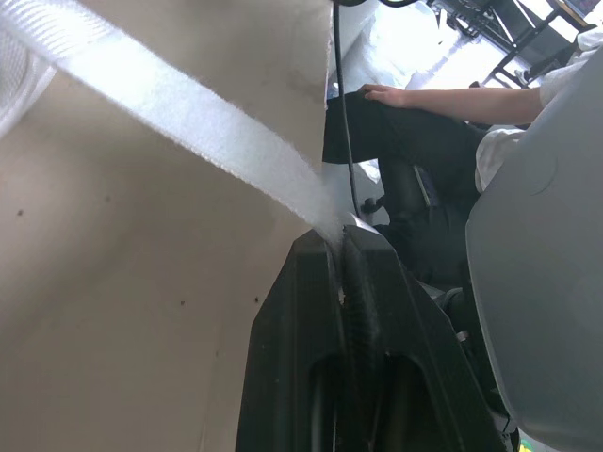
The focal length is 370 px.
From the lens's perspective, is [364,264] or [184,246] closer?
[364,264]

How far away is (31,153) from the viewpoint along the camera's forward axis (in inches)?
4.10

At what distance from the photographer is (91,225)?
101 millimetres

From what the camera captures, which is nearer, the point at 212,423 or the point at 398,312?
the point at 398,312

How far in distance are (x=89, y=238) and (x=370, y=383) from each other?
8.2 cm

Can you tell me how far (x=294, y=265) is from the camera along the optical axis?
72 mm

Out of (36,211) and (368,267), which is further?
(36,211)

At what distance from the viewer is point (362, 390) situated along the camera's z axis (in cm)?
6.2

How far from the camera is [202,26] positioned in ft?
0.611

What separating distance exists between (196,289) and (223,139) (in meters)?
0.052

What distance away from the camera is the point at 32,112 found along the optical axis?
0.111 metres

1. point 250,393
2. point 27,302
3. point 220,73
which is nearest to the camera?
point 250,393

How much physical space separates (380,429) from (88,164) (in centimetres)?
10.6

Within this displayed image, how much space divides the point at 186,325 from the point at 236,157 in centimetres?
5.2

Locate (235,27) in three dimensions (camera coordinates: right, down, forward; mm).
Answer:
(-38, -107, 201)

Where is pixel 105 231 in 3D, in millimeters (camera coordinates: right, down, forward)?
(-55, 2, 102)

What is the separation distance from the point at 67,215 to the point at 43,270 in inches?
0.67

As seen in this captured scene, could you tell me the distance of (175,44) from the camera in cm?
16.7

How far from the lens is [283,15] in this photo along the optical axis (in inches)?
9.46

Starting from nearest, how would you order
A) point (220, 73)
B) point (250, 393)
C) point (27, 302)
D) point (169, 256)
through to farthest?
point (250, 393) → point (27, 302) → point (169, 256) → point (220, 73)

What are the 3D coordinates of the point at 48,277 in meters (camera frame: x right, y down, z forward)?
(-0.062, 0.013, 0.089)

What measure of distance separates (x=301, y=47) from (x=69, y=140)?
15.9 centimetres

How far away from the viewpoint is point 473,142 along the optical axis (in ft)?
3.008
